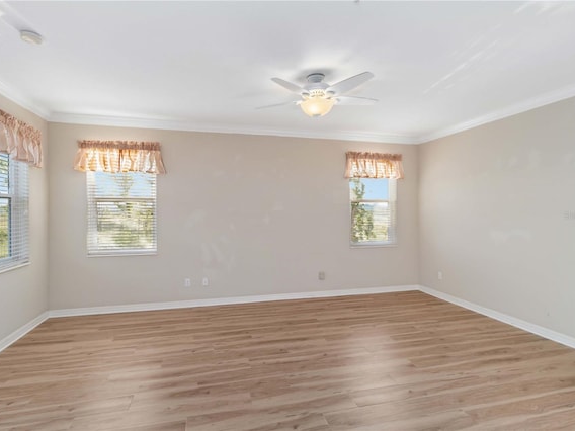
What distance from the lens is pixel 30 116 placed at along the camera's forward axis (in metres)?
3.39

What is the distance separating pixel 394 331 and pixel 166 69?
11.8ft

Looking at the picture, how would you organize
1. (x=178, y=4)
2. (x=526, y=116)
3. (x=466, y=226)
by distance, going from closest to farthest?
(x=178, y=4)
(x=526, y=116)
(x=466, y=226)

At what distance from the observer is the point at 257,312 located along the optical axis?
4128mm

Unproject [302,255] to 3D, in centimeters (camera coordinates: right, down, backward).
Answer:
(23, 63, -477)

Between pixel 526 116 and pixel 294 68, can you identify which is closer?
pixel 294 68

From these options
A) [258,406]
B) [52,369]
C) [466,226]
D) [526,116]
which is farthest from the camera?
[466,226]

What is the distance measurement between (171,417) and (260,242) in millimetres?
2781

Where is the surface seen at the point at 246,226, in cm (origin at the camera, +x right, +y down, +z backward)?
(-62, 16, -453)

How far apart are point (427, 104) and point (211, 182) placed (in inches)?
117

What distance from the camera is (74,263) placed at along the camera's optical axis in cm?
389

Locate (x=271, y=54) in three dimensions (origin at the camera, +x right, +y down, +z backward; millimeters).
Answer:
(-126, -1278, -2399)

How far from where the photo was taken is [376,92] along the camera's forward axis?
10.7 feet

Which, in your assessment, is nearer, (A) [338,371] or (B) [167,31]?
(B) [167,31]

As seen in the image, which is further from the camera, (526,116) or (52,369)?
(526,116)

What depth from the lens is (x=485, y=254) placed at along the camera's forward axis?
4.16 meters

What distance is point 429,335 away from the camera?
3.43 metres

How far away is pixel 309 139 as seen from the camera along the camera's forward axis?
189 inches

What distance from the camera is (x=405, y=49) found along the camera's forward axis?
2.38 meters

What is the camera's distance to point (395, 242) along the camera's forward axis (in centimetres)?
524

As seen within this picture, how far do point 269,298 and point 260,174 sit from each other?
190 centimetres

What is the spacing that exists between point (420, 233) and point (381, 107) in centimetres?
254

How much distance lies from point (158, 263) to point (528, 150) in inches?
191
